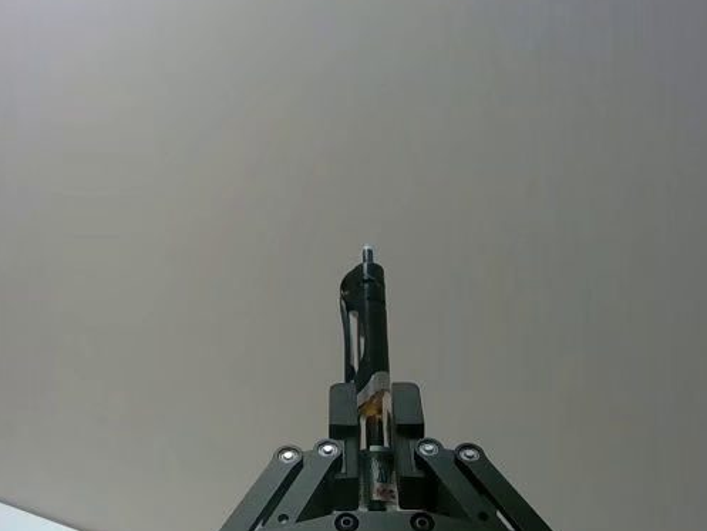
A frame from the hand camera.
The picture puts point (642, 217) at a depth of 28.6cm.
The segment joining point (124, 315) and point (471, 417) has a length of 32.0cm.
In this photo, of point (124, 315) and point (586, 91), the one closer to the camera is point (586, 91).
Point (3, 322) and point (181, 104) are 34.6cm apart.
In this image, the depth of point (78, 16) is roughly 49.3cm.
The real-world distance between point (642, 217) and point (586, 91) is approximately 7.1cm.
Point (181, 104) has a depth from the camera of 43.8cm.
